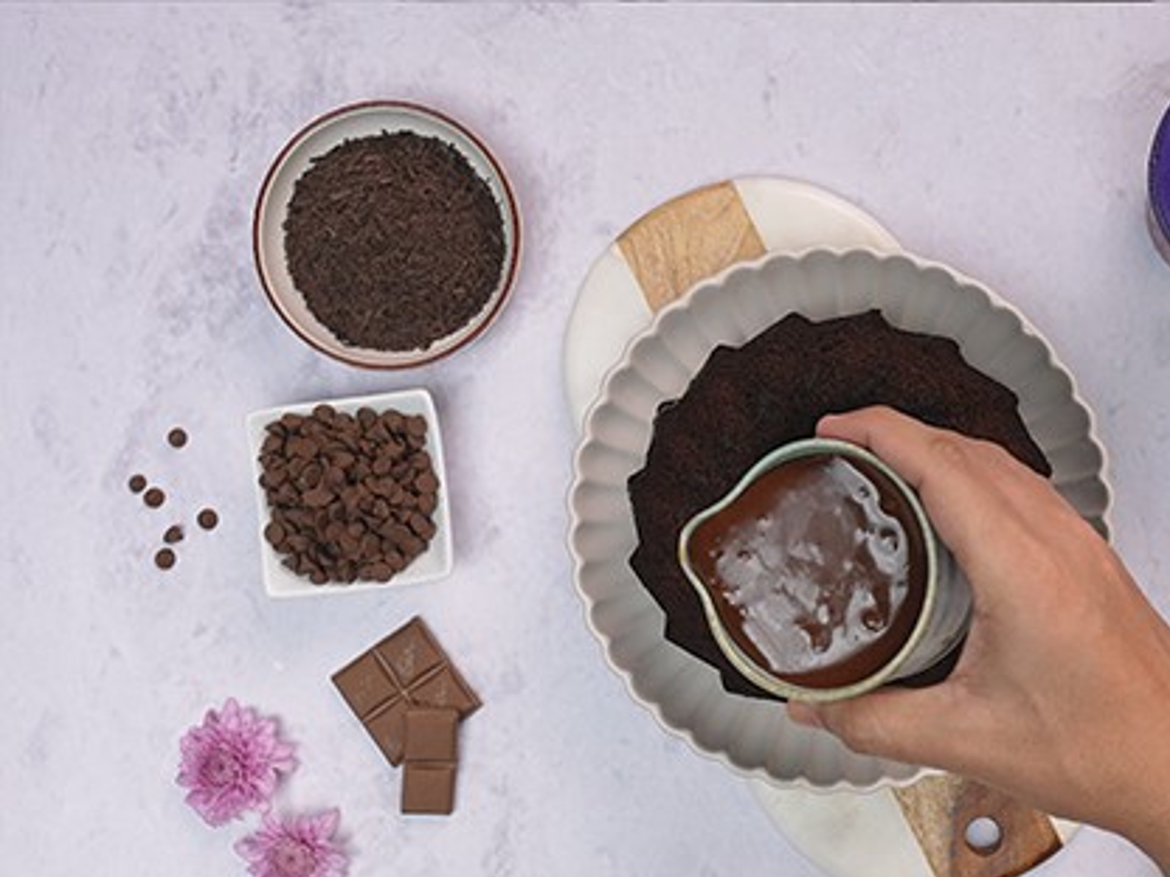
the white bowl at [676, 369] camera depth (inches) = 33.2
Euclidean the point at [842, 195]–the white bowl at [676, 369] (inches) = 4.8
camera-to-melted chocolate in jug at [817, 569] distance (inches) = 27.5
